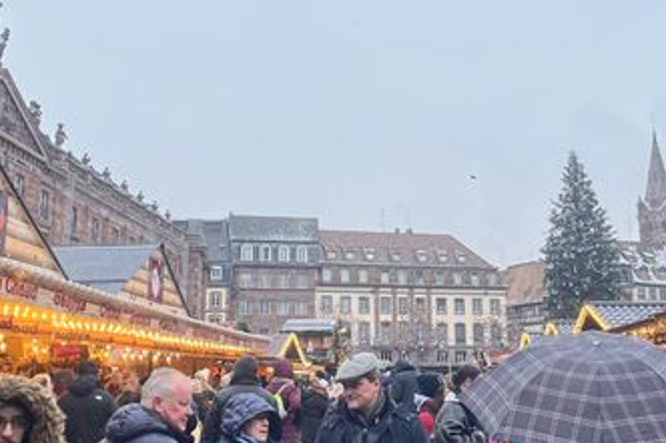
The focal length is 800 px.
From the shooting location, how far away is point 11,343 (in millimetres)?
14655

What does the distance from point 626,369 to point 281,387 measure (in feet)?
30.5

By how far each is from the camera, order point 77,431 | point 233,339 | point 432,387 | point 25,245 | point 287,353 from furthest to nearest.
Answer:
1. point 287,353
2. point 233,339
3. point 25,245
4. point 432,387
5. point 77,431

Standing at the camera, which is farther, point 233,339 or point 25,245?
point 233,339

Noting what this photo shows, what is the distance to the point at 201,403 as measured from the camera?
1038 centimetres

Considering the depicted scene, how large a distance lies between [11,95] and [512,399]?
3330cm

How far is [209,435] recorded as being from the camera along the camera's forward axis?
23.9 ft

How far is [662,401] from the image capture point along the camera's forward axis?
3.34m

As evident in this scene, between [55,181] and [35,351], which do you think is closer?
[35,351]

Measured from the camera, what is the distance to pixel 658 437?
318 centimetres

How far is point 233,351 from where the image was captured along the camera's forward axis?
23.6 metres

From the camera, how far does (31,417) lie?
10.9 feet

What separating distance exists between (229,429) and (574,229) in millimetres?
40002

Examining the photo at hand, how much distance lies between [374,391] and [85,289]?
7077 mm

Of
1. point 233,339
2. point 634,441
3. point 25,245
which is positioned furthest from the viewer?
point 233,339

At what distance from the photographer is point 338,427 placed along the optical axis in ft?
16.2

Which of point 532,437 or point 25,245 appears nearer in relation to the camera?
point 532,437

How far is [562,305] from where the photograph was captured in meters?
41.4

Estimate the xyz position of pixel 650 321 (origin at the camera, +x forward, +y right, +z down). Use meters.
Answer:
(14.28, 5.75, 1.81)

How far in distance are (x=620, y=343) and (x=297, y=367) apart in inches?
1145

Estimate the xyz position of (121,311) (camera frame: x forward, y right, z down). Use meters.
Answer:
(12.64, -3.26, 1.39)

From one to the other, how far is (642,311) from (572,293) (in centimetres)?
2151

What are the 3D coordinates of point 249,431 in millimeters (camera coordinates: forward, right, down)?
(4539, -458, 1170)
